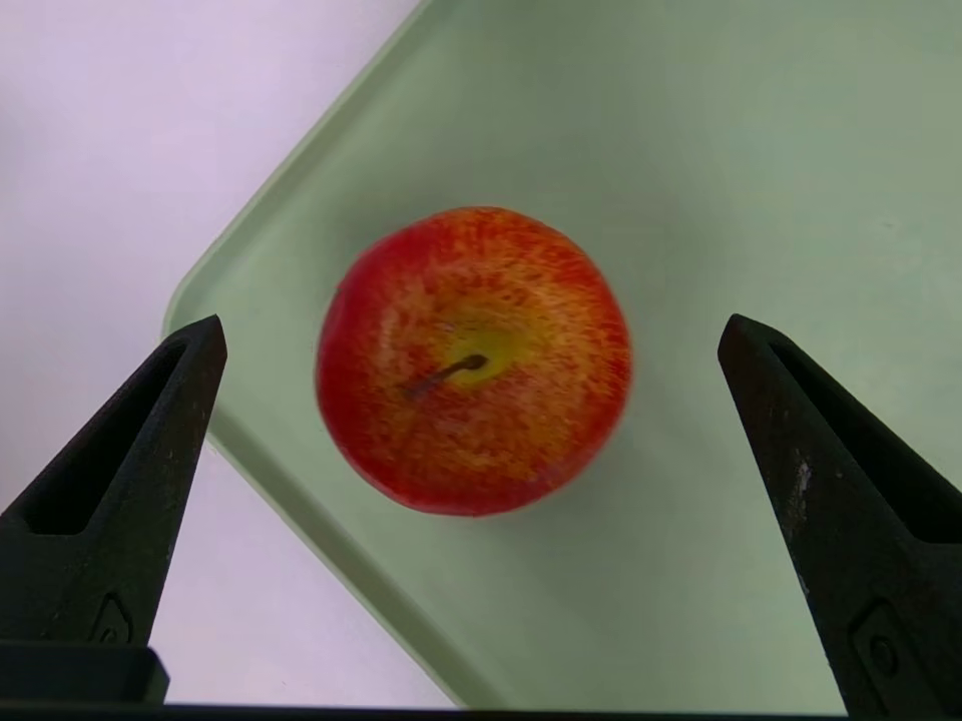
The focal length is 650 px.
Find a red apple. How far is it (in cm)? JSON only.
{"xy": [473, 364], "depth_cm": 14.4}
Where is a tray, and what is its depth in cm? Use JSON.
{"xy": [781, 151], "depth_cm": 18.9}
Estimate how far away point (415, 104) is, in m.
0.21
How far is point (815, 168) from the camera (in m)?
0.19
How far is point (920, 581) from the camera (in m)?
0.07
